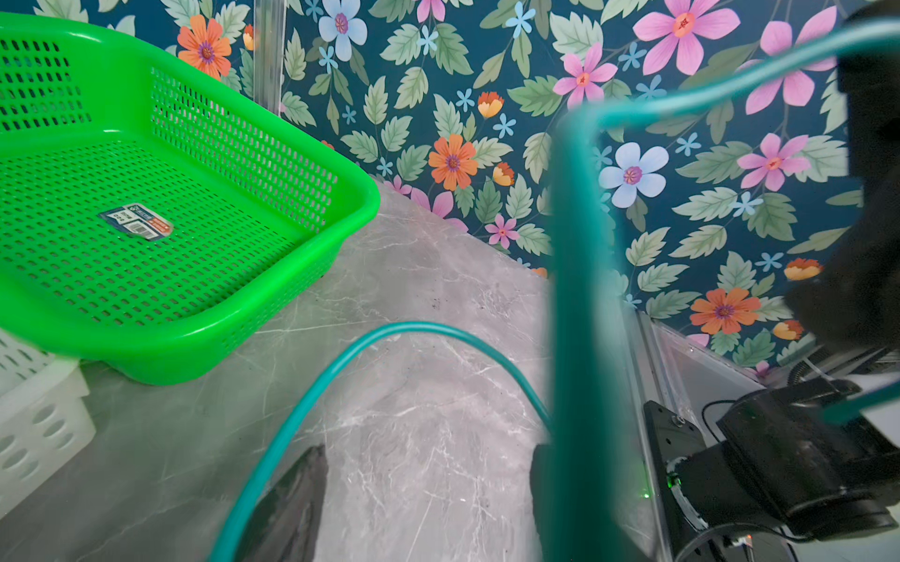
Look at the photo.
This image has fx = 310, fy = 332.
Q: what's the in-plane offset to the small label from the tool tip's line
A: left: 11.6 in and up: 0.1 in
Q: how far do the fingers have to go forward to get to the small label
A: 9.3 in
